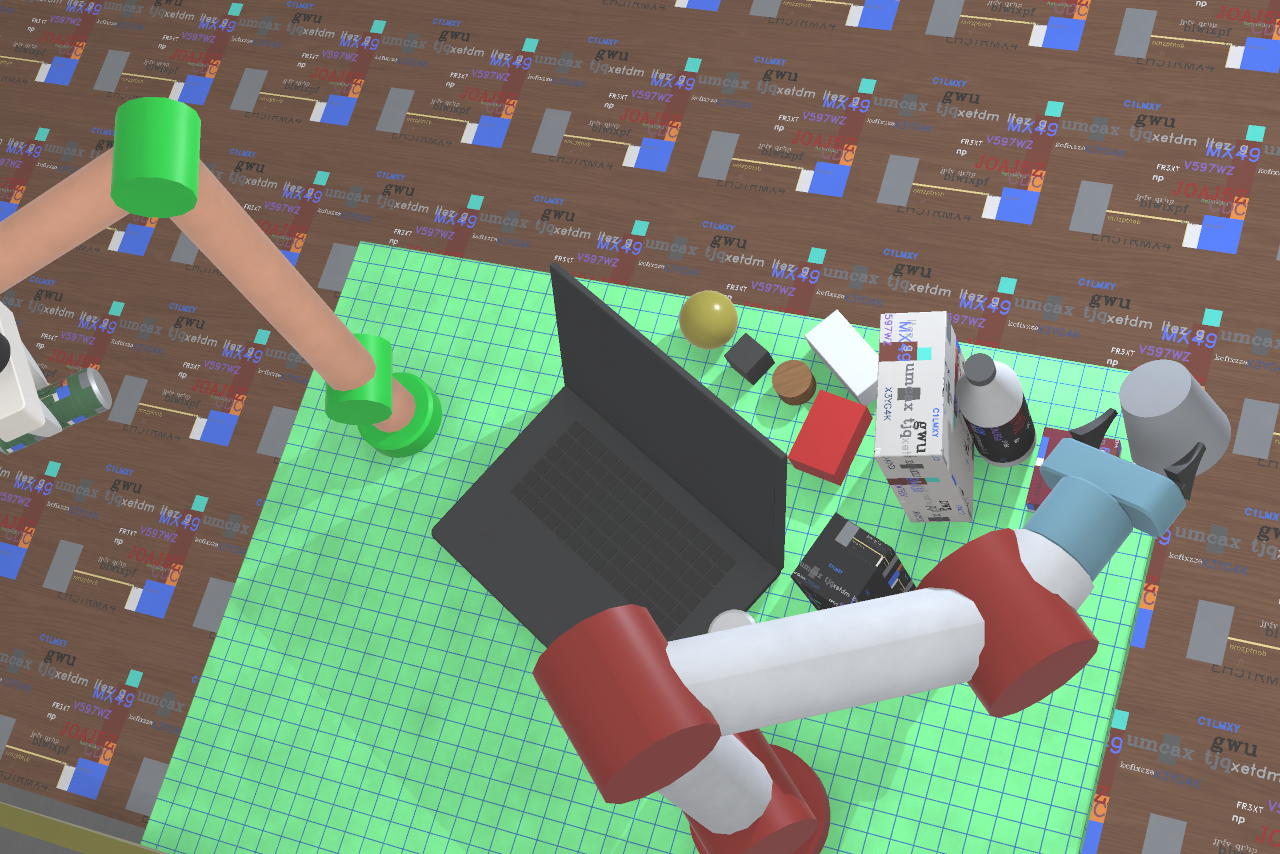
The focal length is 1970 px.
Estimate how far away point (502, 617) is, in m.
2.20
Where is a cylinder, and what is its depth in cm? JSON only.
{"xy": [794, 382], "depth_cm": 216.9}
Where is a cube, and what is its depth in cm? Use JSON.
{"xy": [749, 359], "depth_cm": 218.4}
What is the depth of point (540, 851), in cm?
209.3
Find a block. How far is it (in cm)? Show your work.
Position in the image: (830, 437)
Endpoints: (812, 474), (847, 400)
Size in the image = sqrt((847 - 812)**2 + (474 - 400)**2) = 82 px
Physical size ~ 9.0 cm
Distance = focal length * physical size / size in the image = 1970 * 9.0 / 82 = 216.2 cm
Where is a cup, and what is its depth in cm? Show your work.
Position in the image: (1170, 417)
Endpoints: (1127, 376), (1206, 469)
Size in the image = sqrt((1206 - 1127)**2 + (469 - 376)**2) = 122 px
Physical size ~ 10.5 cm
Distance = focal length * physical size / size in the image = 1970 * 10.5 / 122 = 169.5 cm
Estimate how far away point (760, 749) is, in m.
1.93
